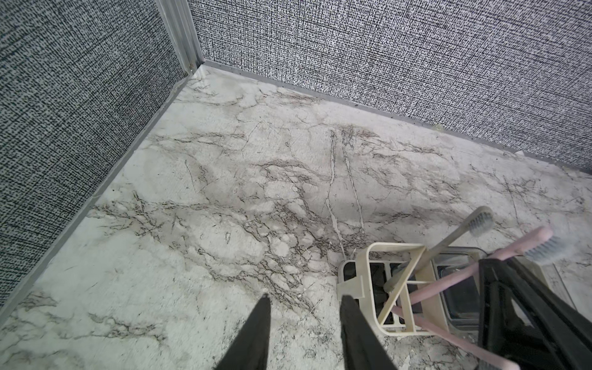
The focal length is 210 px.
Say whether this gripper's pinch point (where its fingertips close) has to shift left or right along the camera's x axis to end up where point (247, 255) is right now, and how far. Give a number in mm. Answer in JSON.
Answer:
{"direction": "left", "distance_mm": 81}

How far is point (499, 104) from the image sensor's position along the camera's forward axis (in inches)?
17.34

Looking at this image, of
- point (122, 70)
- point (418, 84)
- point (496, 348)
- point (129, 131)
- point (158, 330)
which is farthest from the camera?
point (418, 84)

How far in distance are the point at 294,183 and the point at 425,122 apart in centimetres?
37.1

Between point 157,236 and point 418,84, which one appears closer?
point 157,236

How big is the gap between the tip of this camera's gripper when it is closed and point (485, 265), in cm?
14.5

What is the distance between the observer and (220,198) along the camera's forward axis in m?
0.335

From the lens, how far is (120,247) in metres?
0.284

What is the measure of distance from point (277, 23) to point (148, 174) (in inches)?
14.49

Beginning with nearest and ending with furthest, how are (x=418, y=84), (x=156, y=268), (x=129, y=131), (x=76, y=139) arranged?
(x=156, y=268)
(x=76, y=139)
(x=129, y=131)
(x=418, y=84)

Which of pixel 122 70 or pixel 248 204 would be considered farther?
pixel 122 70

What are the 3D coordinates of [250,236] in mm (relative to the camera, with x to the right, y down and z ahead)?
(-79, 68, 315)

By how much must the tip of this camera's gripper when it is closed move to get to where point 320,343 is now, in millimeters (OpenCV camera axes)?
(23, 135, 170)

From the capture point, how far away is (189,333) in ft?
0.830

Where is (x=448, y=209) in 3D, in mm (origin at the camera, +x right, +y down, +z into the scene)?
(268, 36, 380)

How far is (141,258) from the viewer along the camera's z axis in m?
0.282

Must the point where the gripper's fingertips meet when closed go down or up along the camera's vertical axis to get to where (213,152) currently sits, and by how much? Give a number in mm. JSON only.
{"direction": "up", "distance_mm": 112}

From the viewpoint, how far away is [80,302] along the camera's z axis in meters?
0.252

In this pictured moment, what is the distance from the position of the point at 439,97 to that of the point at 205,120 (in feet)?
1.651

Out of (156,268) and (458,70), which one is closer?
(156,268)

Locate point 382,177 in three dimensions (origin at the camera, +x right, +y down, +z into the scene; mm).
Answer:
(152, -21, 395)

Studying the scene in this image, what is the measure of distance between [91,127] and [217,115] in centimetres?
19.7

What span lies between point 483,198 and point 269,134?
0.432m

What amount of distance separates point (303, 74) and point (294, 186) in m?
0.280

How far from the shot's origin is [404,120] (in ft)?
1.555

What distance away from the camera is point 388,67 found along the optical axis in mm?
439

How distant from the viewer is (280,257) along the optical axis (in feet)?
1.006
